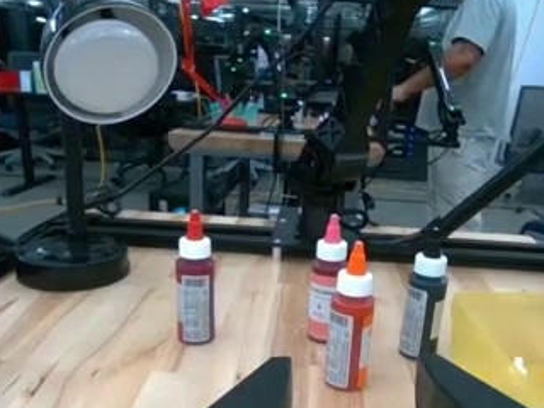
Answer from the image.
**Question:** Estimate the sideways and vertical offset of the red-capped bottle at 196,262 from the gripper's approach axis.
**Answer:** left: 11.0cm, down: 8.8cm

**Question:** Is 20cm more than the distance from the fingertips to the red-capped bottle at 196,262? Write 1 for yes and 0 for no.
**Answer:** 0

